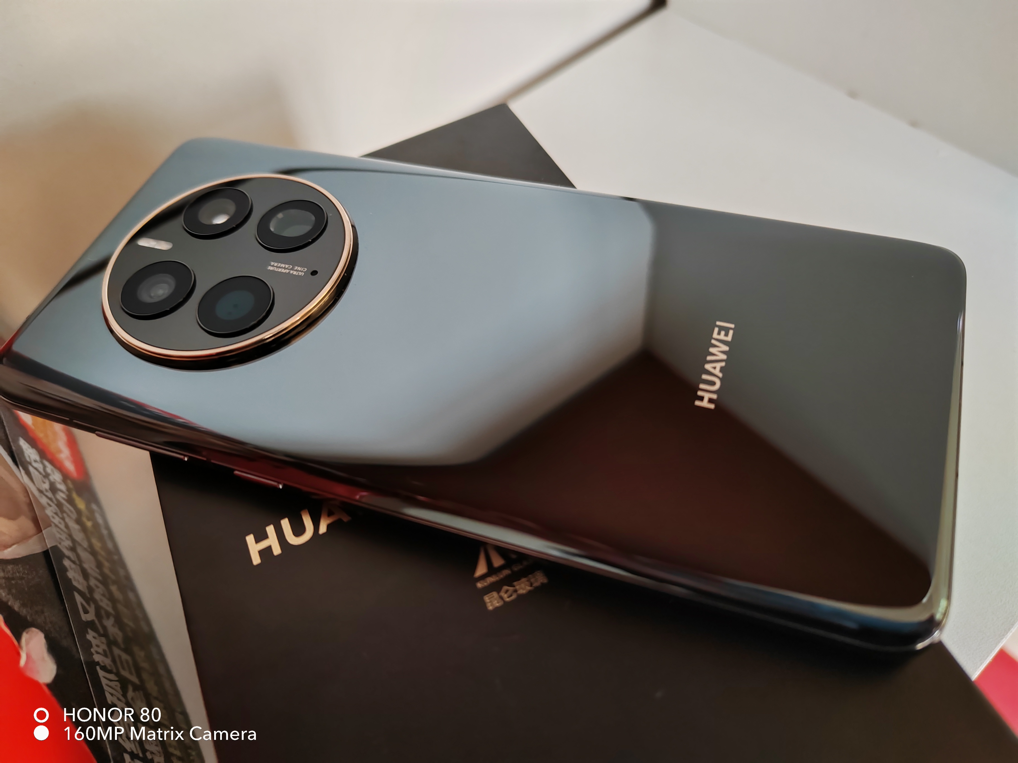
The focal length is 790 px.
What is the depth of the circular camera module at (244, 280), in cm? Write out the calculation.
Opposite edges: (104, 318), (350, 220)
Actual span ≈ 5.0 cm
Span in pixels = √((350 − 104)² + (318 − 220)²) = 265 px
Depth = focal length × actual span / span in pixels = 790 × 5.0 / 265 = 14.9 cm
